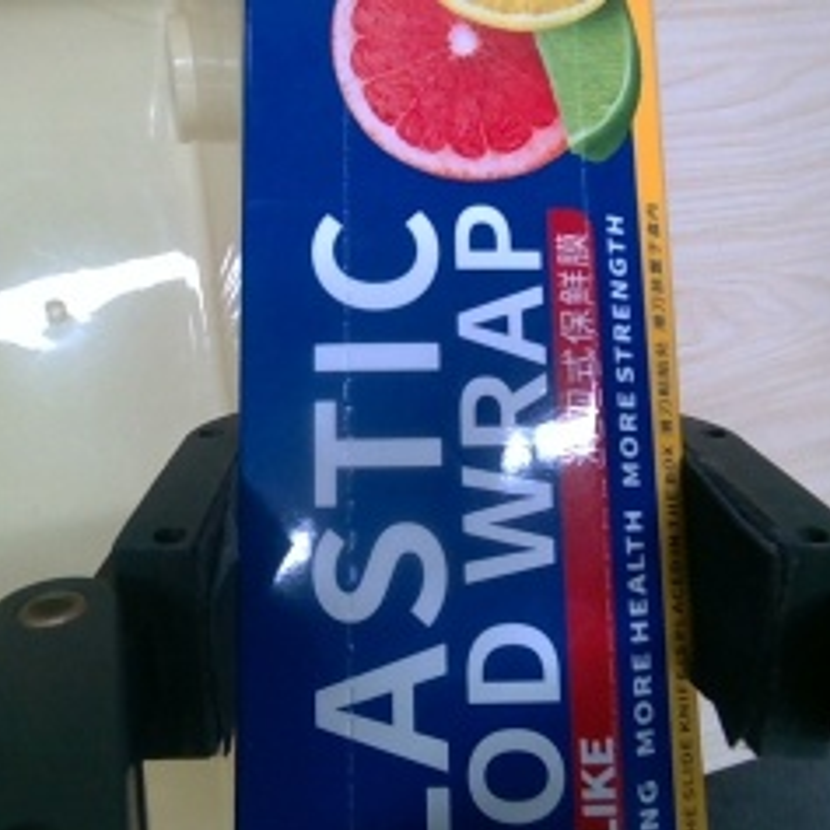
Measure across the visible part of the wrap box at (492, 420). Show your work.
True size ≈ 5.0 cm
Endpoints: (239, 420), (677, 420)
Size in the image = 677 - 239 = 438 px
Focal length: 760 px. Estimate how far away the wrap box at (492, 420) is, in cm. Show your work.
Distance = focal length · true size / size in the image = 760 · 5.0 / 438 = 8.7 cm
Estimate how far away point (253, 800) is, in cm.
7.9
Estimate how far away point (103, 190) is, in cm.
33.3
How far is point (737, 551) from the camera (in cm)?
7.9
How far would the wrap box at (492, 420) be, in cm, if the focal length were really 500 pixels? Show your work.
Distance = focal length · true size / size in the image = 500 · 5.0 / 438 = 5.7 cm
